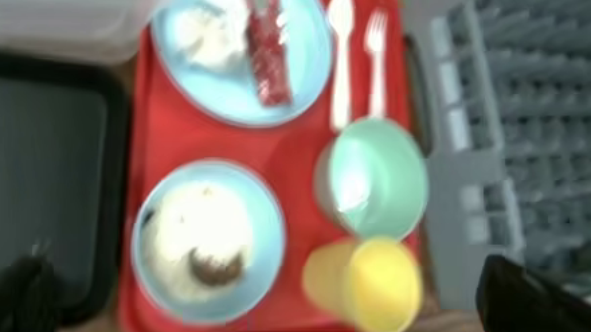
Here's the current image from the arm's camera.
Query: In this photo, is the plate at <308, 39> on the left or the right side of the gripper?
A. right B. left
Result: A.
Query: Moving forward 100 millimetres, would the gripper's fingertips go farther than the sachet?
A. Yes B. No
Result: B.
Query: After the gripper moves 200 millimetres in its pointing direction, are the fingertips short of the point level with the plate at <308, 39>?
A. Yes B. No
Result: A.
